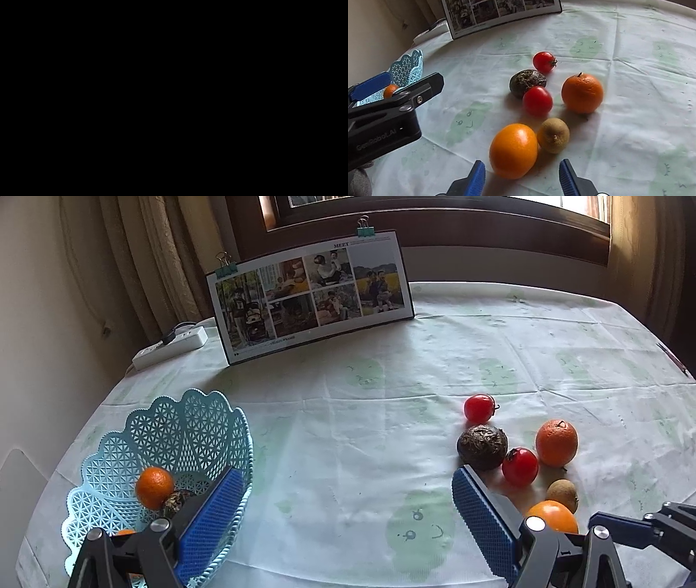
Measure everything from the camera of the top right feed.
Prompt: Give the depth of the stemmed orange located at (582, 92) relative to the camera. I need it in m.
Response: About 0.145 meters.

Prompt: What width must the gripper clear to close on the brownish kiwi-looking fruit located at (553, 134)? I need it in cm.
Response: About 2.5 centimeters.

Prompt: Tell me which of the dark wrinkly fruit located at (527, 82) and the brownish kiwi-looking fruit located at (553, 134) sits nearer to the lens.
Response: The brownish kiwi-looking fruit.

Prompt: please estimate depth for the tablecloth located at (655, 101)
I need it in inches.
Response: About 5.7 inches.

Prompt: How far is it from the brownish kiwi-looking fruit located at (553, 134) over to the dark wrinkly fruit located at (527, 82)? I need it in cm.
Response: About 7.1 centimeters.

